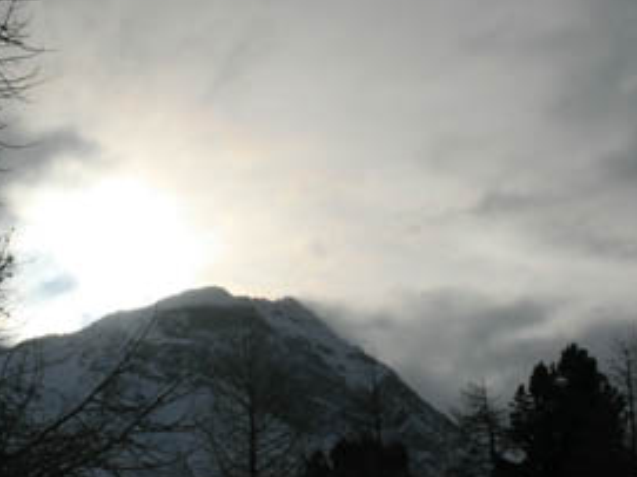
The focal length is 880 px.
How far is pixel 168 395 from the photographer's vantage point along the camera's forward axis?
4.30 m

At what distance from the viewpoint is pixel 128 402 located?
441cm

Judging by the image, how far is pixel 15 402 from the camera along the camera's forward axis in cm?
469

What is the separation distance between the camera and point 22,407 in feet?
14.2
